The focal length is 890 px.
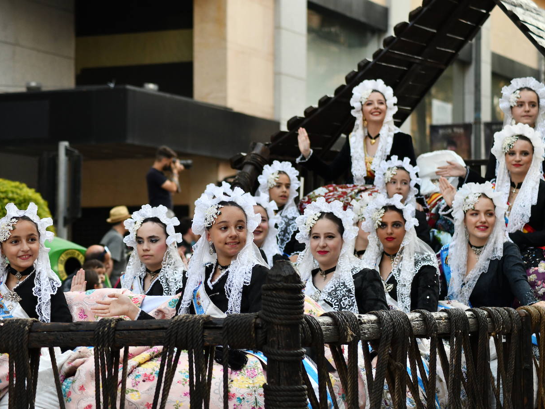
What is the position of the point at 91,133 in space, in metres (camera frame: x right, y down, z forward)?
(-2.88, -1.13, 14.11)

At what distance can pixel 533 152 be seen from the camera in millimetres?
6336

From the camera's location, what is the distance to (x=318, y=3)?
17629 mm

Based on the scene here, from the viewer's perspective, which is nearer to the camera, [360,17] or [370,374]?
[370,374]

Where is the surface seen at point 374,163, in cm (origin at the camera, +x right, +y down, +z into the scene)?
(81, -33, 701)

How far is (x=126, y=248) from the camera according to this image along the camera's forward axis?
10180 mm

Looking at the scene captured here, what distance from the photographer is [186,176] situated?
53.0ft

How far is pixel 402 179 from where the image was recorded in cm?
665

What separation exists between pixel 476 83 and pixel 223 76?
457 centimetres

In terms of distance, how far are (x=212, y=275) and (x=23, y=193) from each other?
260 inches

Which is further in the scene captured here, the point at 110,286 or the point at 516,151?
the point at 110,286

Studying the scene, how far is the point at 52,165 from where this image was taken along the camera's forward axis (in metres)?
10.2

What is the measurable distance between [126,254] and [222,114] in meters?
5.78

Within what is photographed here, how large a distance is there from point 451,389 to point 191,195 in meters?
12.3

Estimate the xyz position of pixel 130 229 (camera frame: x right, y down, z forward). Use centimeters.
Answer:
(-98, 17, 613)

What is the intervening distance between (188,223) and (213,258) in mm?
5811

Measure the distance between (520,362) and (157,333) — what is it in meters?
2.19

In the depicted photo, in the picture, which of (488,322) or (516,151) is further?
(516,151)

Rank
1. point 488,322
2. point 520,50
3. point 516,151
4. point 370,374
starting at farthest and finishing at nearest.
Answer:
point 520,50
point 516,151
point 488,322
point 370,374

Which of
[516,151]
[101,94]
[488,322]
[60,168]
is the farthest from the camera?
[101,94]

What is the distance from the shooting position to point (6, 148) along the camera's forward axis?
14848 mm

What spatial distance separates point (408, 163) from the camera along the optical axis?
6708 millimetres

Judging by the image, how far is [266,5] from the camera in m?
16.5
